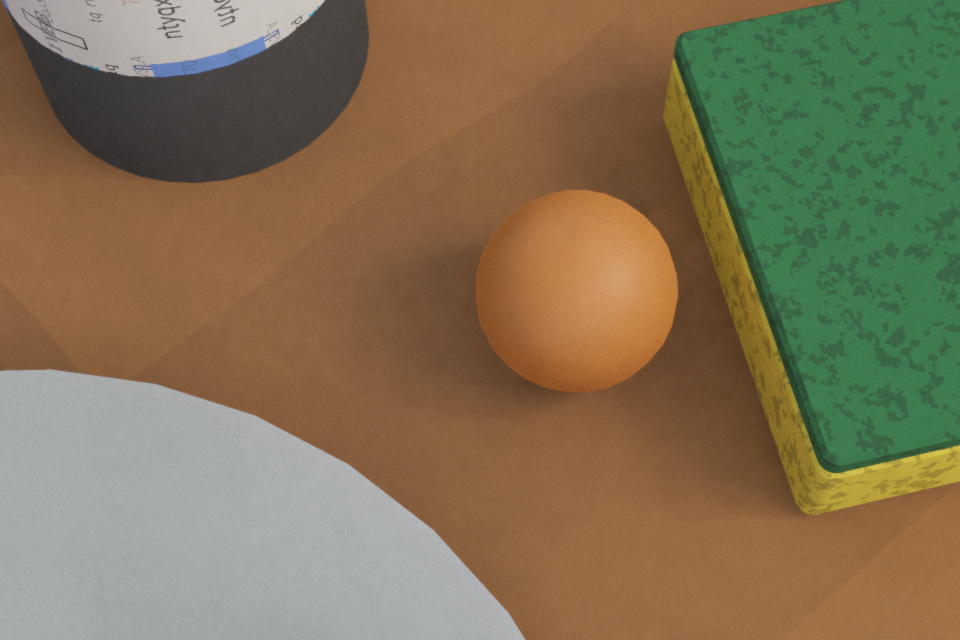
In this image, the depth of the ball at 576,291 is roughly 0.29 m.
The point at 359,299 lies at roughly 0.33 m from the camera.
From where the picture was taken, the point at 550,279 is about 0.29 m away.
Seen from the camera, the point at 159,290 lies at a depth of 0.33 m.
The point at 472,253 has a depth from the camera of 0.33 m.
The depth of the point at 31,75 is 0.35 m.
